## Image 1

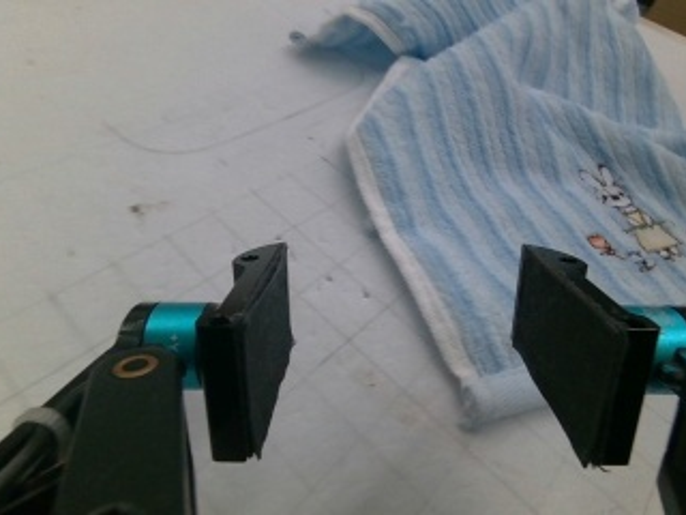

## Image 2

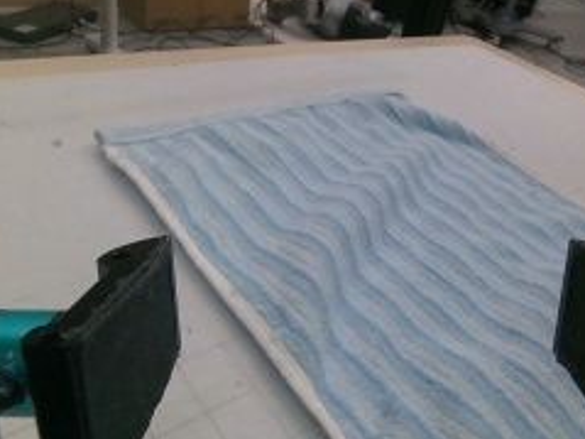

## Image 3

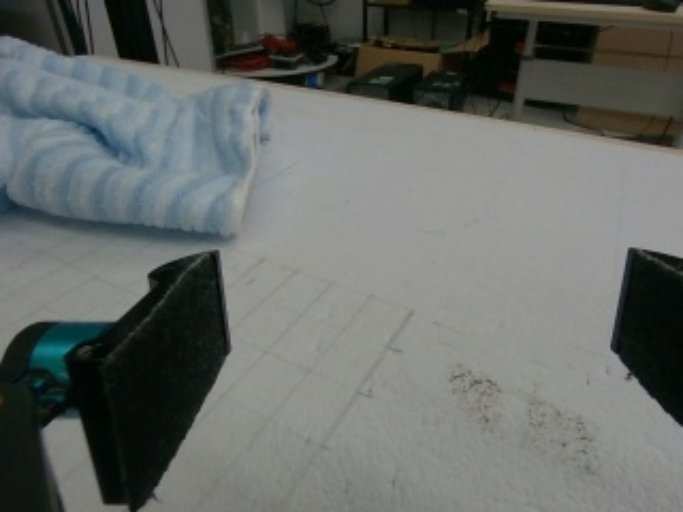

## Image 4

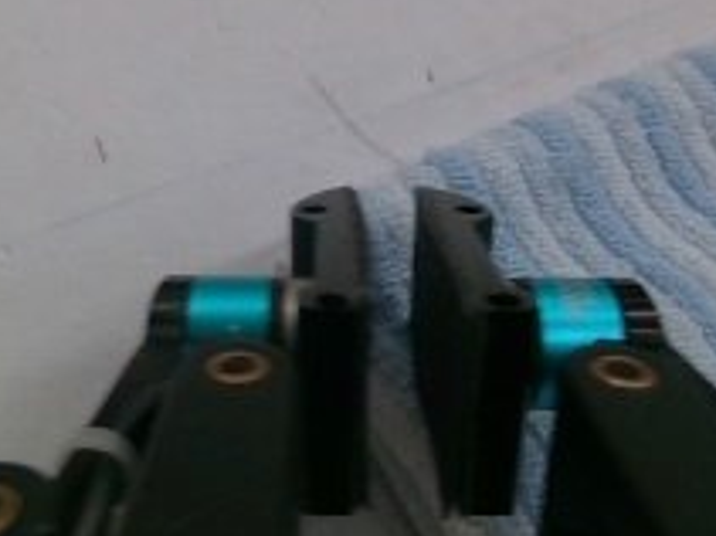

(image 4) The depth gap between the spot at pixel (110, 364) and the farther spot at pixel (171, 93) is three centimetres.
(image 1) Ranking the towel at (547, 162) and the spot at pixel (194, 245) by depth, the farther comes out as the towel at (547, 162).
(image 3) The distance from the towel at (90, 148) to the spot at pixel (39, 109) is seven centimetres.
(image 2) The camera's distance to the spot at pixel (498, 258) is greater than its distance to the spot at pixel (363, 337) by six centimetres.
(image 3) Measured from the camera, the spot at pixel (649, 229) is twenty-four centimetres away.
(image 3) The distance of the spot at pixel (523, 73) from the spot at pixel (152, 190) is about one hundred seventy-six centimetres.
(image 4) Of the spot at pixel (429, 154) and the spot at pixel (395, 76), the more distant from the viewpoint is the spot at pixel (395, 76).
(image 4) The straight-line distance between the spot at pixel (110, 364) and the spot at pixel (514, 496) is six centimetres.
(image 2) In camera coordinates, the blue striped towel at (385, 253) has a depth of twenty-eight centimetres.
